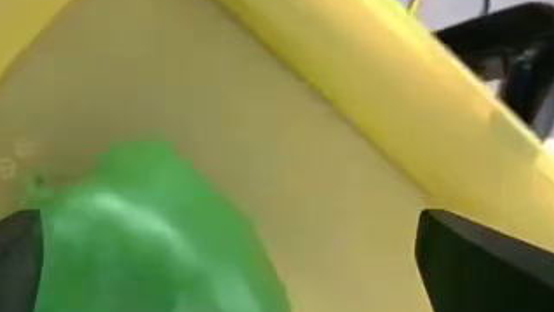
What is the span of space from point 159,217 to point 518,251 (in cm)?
7.4

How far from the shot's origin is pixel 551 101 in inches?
8.31

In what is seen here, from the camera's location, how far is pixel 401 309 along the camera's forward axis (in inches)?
9.02

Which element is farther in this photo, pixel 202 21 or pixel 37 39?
pixel 202 21

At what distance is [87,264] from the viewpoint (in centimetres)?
12.5

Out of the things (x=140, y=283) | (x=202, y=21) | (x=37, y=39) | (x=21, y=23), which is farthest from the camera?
(x=202, y=21)

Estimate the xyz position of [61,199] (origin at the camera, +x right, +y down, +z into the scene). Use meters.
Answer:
(-0.051, 0.010, 0.128)

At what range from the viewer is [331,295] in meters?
0.22

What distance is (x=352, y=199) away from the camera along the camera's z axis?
0.737 ft

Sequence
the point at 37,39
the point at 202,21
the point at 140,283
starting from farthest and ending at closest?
the point at 202,21, the point at 37,39, the point at 140,283

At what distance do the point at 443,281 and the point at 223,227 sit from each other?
5.6cm

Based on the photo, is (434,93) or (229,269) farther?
(434,93)

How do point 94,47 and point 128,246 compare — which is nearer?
point 128,246

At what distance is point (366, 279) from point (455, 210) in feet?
0.15

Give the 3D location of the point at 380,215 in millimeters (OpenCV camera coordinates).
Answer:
(39, 23, 228)

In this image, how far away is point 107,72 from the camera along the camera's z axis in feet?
0.63

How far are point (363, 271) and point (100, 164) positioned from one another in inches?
4.84

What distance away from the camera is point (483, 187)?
210 millimetres

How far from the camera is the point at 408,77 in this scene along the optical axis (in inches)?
7.13

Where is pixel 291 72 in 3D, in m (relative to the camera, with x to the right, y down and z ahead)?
(0.005, -0.031, 0.215)

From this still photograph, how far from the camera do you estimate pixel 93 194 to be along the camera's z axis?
0.13 m

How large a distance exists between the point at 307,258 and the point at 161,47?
95mm
